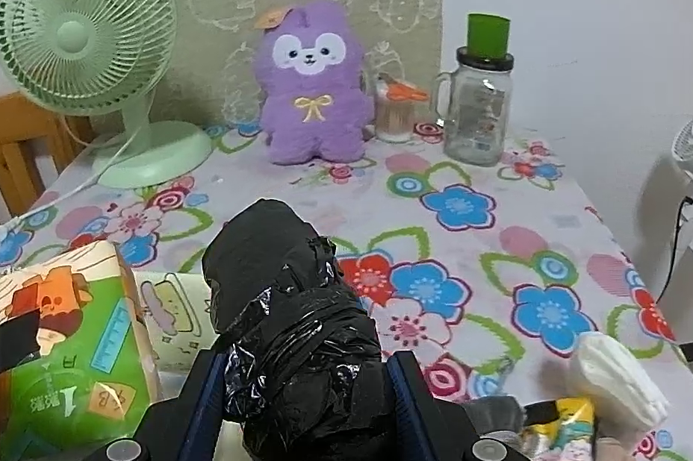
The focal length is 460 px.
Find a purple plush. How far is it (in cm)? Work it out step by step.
Position in the image: (318, 111)
Edges: (263, 88), (359, 78)
Size in the image = √((359 − 263)² + (88 − 78)²) = 97 px
Actual size ≈ 12.3 cm
Distance from the camera = focal length × actual size ÷ size in the image = 460 × 12.3 ÷ 97 = 58.3 cm
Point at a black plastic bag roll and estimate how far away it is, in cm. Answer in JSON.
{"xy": [310, 397], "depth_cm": 10.4}
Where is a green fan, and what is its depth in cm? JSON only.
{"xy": [86, 7], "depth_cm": 38.1}
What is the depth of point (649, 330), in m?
0.322
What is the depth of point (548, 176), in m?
0.533
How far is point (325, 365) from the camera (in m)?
0.109
